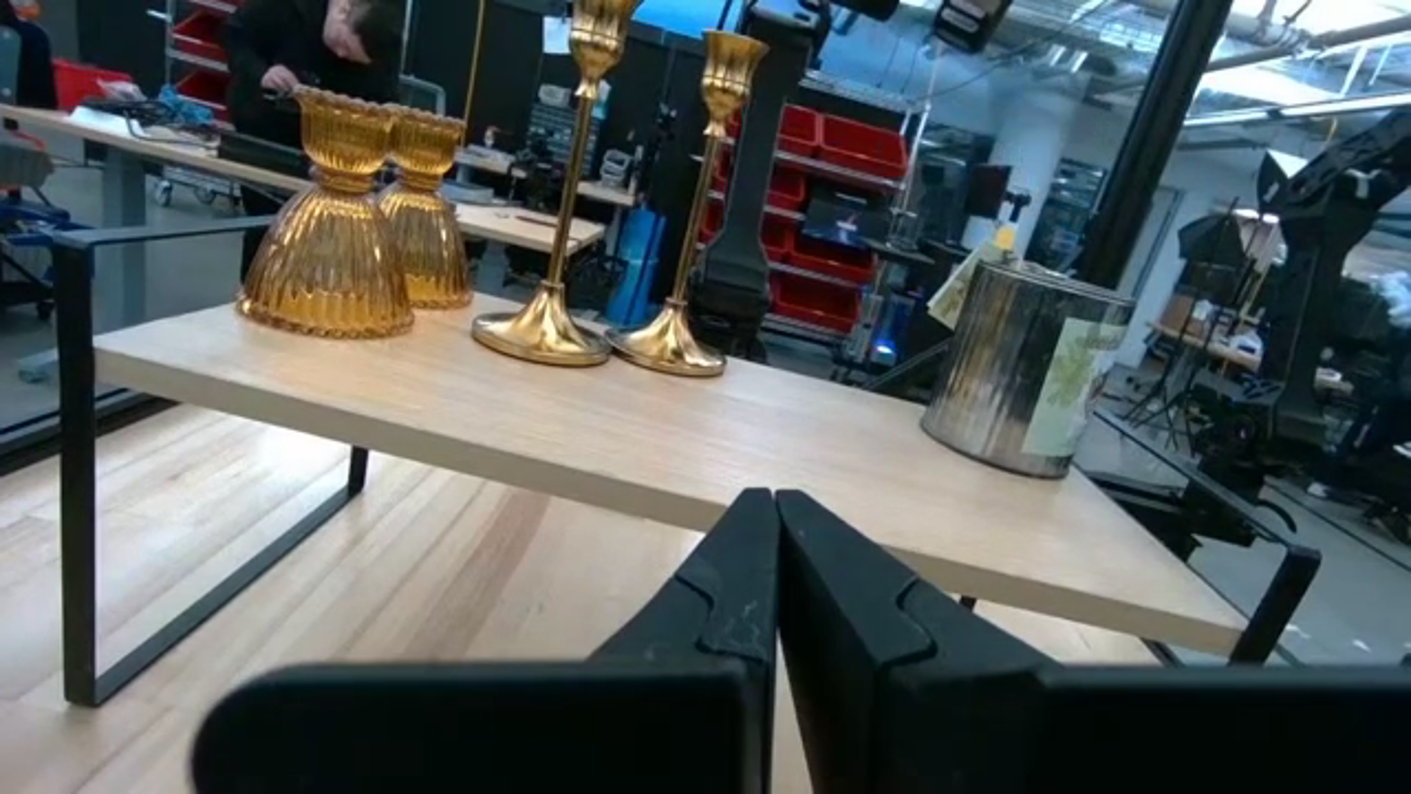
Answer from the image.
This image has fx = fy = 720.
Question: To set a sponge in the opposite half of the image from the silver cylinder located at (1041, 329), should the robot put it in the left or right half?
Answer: Left

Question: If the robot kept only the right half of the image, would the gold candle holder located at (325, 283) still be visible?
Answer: No

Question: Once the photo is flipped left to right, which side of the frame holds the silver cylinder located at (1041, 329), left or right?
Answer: Left

